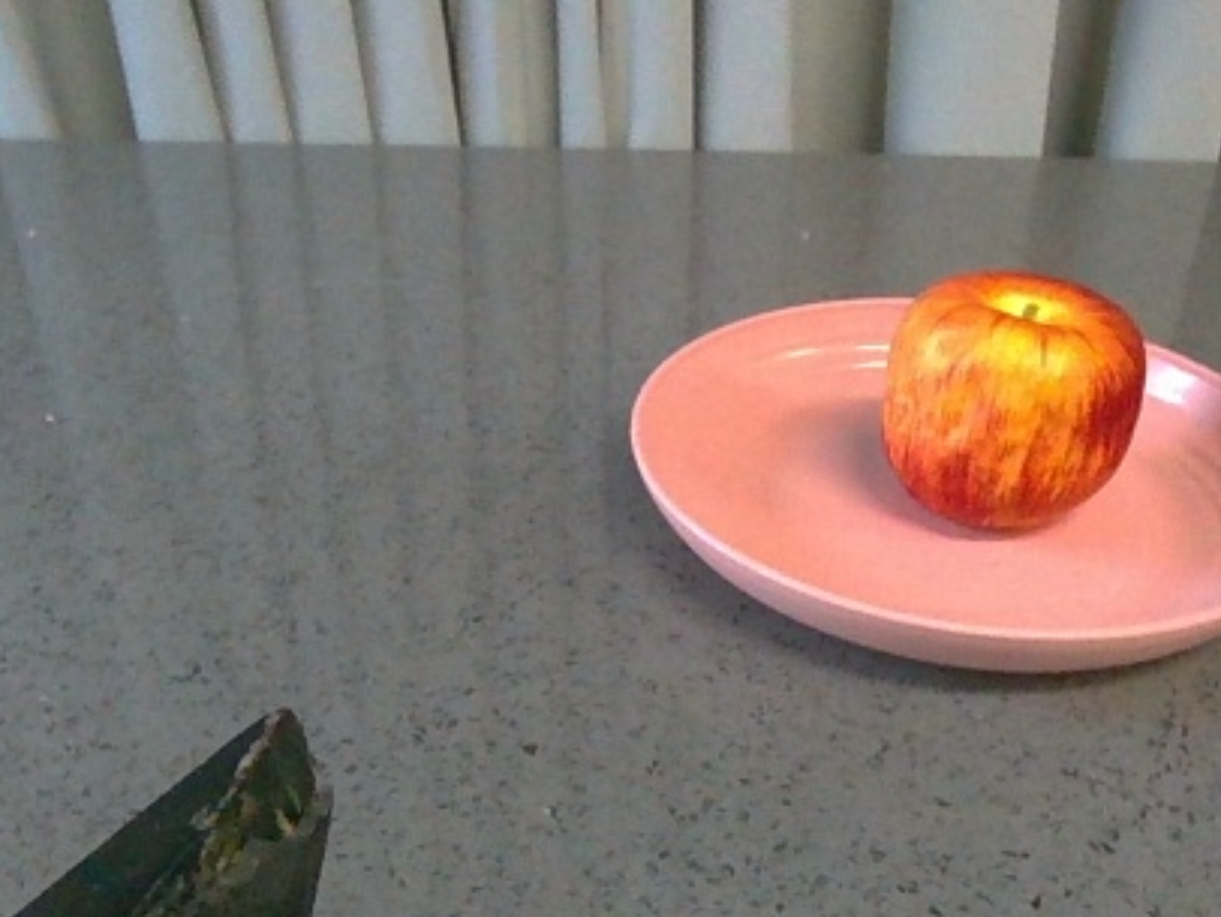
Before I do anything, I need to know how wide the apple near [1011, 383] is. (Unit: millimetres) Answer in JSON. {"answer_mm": 67}
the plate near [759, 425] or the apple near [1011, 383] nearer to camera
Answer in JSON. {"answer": "apple"}
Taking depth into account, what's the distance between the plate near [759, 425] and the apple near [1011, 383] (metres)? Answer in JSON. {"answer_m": 0.103}
